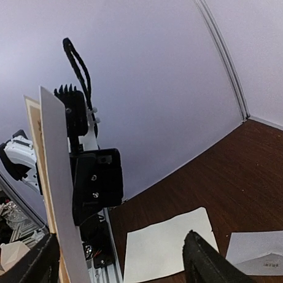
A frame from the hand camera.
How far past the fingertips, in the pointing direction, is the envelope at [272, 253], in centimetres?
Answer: about 11.3 centimetres
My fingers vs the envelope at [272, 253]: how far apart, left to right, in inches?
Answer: 12.4 inches right
